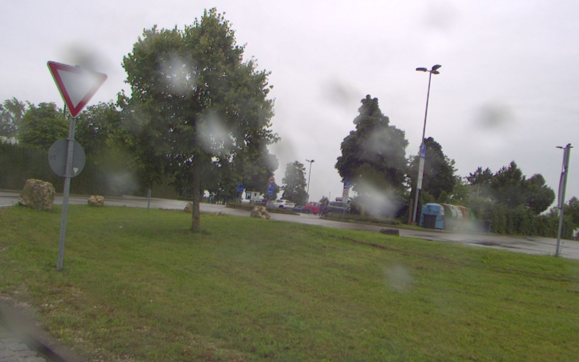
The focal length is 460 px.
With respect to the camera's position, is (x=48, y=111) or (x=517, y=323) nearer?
(x=517, y=323)

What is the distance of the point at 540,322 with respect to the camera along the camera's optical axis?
6437 mm

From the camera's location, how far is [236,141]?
11.6m

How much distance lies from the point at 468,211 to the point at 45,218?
27583 millimetres

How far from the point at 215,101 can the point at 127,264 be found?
5083 mm

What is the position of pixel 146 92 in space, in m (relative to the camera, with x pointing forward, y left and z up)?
(12.24, 3.74, 2.21)

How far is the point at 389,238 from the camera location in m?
12.2

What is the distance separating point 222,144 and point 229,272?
4.94 meters

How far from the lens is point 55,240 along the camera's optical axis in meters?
9.82

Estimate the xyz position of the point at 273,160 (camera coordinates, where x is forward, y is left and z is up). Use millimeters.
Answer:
(41050, 1393, 1724)

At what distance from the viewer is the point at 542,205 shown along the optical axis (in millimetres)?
46801

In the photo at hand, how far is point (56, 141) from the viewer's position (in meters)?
36.1

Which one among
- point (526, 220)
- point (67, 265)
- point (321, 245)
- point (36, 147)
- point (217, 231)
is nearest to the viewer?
point (67, 265)

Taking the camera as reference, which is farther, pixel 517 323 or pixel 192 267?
pixel 192 267

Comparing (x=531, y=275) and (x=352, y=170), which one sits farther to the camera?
(x=352, y=170)

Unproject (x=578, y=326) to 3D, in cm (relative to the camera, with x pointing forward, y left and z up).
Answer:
(634, -410, -199)

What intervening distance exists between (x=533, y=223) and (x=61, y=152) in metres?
43.4

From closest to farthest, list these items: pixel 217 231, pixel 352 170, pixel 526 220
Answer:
pixel 217 231, pixel 352 170, pixel 526 220

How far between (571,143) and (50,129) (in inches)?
1398

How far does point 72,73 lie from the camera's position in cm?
709

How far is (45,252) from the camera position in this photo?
835 centimetres

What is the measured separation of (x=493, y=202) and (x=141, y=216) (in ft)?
105

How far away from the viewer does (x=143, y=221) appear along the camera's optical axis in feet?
47.0
